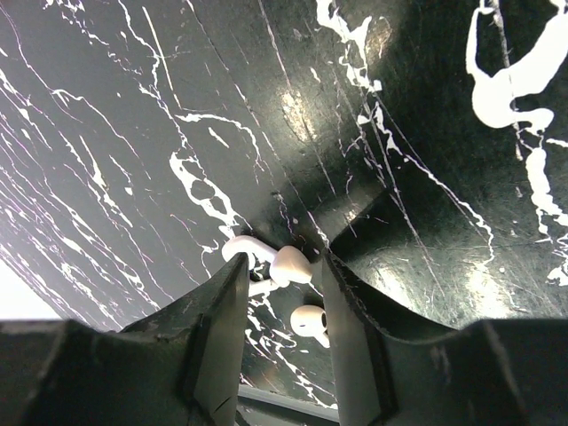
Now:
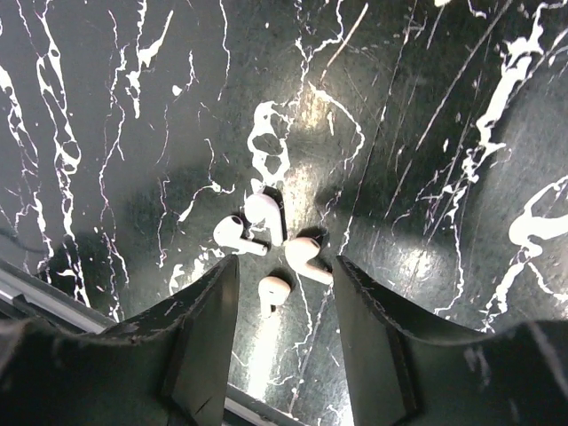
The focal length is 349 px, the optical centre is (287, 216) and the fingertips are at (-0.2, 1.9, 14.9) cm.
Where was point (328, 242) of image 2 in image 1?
[313, 248]
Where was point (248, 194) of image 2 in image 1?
[228, 241]
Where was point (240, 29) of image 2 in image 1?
[112, 113]
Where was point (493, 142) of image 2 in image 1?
[355, 27]
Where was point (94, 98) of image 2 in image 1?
[107, 228]
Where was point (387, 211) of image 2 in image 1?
[331, 186]
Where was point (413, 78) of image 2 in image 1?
[228, 36]
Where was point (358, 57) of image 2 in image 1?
[180, 60]
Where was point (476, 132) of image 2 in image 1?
[328, 33]
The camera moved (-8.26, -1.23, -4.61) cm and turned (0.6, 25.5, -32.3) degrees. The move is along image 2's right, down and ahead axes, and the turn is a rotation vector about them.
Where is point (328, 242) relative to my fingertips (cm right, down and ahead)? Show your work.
Match in image 1: (313, 248)
Lens distortion: small
Without the rotation = (313, 248) rotated by (-0.6, -25.5, 32.3) degrees = (135, 218)
Disparity in x = 135 - 328 = -193 px
Pixels from centre = 135 - 287 = -152 px
Depth = (focal length * move right - pixels from centre * move ahead) / disparity = (349 * (-8.26) - (-152) * (-4.61)) / (-193) = (-2882.74 - 700.72) / (-193) = -3583.46 / (-193) = 18.6 cm
Right of the camera = (x - centre x) * depth / focal length = (328 - 287) * 18.6 / 349 = 2.2 cm
Down from the camera = (y - centre y) * depth / focal length = (242 - 216) * 18.6 / 349 = 1.4 cm
Offset = (right, down, depth) - fingertips = (2.2, 1.4, 18.6) - (-0.2, 1.9, 14.9) = (2.4, -0.5, 3.7) cm
Between the fingers? no
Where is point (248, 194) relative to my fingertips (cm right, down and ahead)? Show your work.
Match in image 1: (228, 241)
Lens distortion: small
Without the rotation = (228, 241) rotated by (-0.6, -25.5, 32.3) degrees = (45, 158)
Disparity in x = 45 - 248 = -203 px
Pixels from centre = 45 - 287 = -242 px
Depth = (focal length * move right - pixels from centre * move ahead) / disparity = (349 * (-8.26) - (-242) * (-4.61)) / (-203) = (-2882.74 - 1115.62) / (-203) = -3998.36 / (-203) = 19.7 cm
Right of the camera = (x - centre x) * depth / focal length = (248 - 287) * 19.7 / 349 = -2.2 cm
Down from the camera = (y - centre y) * depth / focal length = (194 - 216) * 19.7 / 349 = -1.2 cm
Offset = (right, down, depth) - fingertips = (-2.2, -1.2, 19.7) - (-0.2, 1.9, 14.9) = (-2.0, -3.1, 4.8) cm
Between the fingers? no
